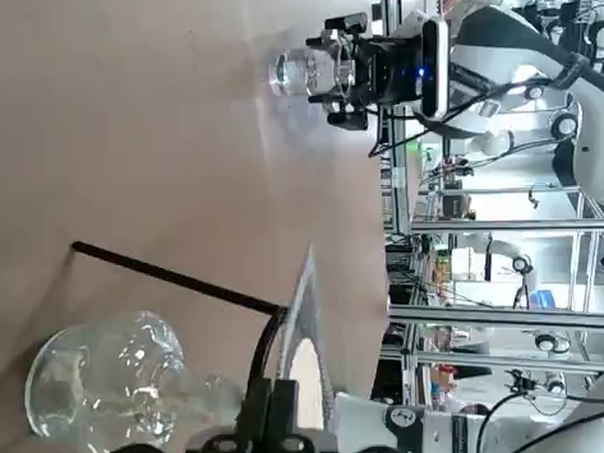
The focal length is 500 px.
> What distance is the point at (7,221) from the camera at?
22.4 cm.
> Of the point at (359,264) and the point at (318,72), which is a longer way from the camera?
The point at (359,264).
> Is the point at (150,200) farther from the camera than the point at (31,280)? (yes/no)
Yes.
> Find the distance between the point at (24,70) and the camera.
23.6 cm.
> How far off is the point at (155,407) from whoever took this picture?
22.7 cm.
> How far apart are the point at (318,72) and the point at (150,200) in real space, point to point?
28.2 cm.
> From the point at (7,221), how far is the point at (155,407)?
10.9 cm.
